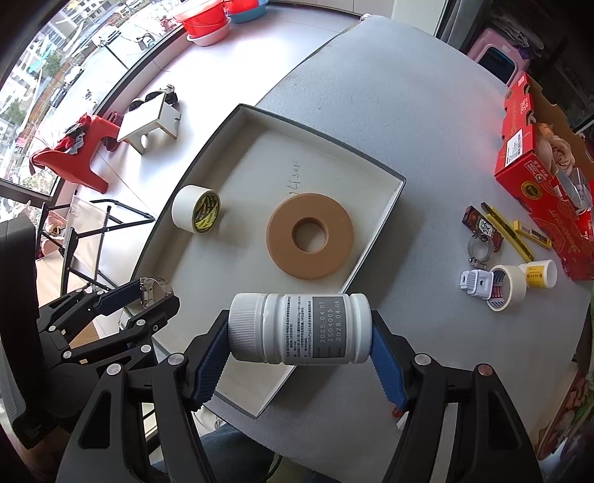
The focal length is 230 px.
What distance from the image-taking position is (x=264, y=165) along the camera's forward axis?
0.23m

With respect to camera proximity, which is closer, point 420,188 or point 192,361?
point 192,361

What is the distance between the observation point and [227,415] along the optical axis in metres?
0.22

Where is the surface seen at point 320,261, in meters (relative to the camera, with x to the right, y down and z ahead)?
(0.019, 0.006, 0.203)

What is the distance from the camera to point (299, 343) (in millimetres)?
96

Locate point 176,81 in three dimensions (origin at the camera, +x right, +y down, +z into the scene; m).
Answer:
(-0.721, -1.017, 0.911)

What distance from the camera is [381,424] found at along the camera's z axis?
7.87 inches

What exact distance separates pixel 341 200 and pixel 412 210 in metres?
0.08

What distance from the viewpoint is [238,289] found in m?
0.23

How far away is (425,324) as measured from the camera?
0.21m

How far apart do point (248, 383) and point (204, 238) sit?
6.57 inches

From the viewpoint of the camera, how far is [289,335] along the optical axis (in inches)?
3.80

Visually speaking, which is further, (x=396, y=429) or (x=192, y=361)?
(x=396, y=429)

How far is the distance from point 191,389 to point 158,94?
116.8 cm

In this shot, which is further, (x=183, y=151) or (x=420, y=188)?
(x=183, y=151)

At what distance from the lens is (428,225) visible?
0.21 meters

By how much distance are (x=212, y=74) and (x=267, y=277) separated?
1255 mm

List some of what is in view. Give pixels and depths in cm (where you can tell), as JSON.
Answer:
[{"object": "white plastic bottle", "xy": [301, 328], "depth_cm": 9.7}, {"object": "metal hose clamp", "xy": [151, 289], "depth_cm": 17.2}, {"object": "white tape roll", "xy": [195, 209], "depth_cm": 19.0}, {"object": "small white jar", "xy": [538, 273]}, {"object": "masking tape roll", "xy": [506, 285]}, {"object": "red carton", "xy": [542, 167]}]
